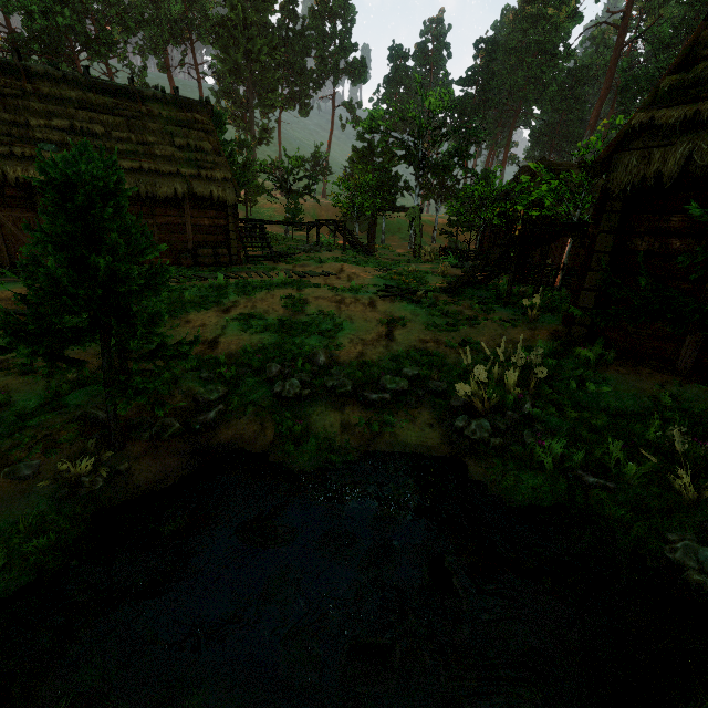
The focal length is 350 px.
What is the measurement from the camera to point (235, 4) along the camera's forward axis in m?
41.7

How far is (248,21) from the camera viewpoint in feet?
141

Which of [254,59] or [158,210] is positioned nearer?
[158,210]

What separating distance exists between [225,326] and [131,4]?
5196 cm

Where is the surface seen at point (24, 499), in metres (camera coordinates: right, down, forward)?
(-3.80, 1.68, 4.08)

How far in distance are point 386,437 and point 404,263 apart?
1733cm

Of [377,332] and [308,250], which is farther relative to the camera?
[308,250]

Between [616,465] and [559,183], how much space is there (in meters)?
10.8

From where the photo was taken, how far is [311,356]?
732 centimetres

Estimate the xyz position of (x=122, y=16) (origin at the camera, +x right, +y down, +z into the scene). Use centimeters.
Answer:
(-2443, -3562, 3731)

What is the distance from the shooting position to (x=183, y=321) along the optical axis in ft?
30.2

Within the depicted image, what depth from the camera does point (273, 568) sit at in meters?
4.08

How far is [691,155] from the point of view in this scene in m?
5.90

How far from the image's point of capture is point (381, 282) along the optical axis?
14.5 metres

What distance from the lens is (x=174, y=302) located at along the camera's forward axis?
1037 cm

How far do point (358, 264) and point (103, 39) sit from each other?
37.6 meters

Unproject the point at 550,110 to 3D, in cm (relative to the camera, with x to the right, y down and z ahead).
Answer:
(2966, -3684, 5347)

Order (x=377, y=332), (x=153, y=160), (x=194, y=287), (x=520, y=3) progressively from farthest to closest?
(x=520, y=3) → (x=153, y=160) → (x=194, y=287) → (x=377, y=332)

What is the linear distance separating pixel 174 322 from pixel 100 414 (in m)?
4.31

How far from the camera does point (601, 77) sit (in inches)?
2479

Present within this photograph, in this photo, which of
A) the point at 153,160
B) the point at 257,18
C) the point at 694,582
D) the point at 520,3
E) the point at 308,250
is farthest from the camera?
the point at 520,3

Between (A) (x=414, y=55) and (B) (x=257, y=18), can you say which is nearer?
(B) (x=257, y=18)

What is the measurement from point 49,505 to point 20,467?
2.35 feet
